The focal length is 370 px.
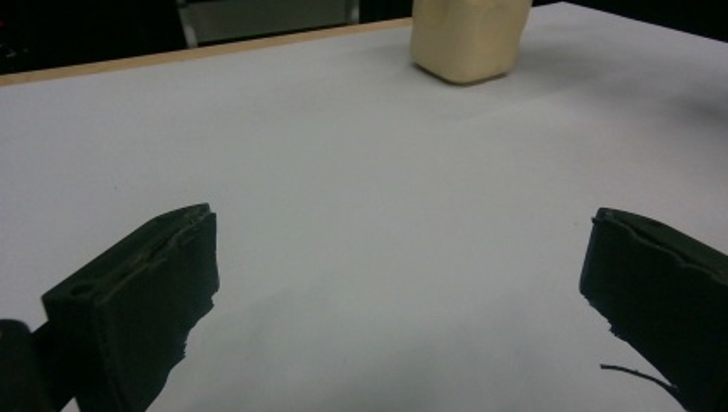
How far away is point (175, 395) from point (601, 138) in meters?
0.309

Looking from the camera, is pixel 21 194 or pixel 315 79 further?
pixel 315 79

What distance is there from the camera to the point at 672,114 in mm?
311

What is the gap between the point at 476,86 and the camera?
34.2 centimetres

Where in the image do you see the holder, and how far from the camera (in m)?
(467,38), 0.309 m

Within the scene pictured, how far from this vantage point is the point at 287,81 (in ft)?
1.121

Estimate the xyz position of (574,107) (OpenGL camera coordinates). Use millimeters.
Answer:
(179, 85, -316)

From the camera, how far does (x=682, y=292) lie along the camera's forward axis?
6.6cm

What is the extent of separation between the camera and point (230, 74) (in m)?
0.352

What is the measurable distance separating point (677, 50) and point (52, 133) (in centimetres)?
62.7

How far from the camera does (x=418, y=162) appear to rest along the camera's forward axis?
0.247 m

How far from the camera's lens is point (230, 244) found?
188mm

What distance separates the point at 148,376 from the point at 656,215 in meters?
0.257

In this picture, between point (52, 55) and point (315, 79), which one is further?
point (52, 55)

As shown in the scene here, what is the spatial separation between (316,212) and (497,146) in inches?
5.54

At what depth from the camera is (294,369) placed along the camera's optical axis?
0.141 meters

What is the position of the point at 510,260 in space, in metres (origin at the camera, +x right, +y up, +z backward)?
(0.073, -0.027, -0.185)
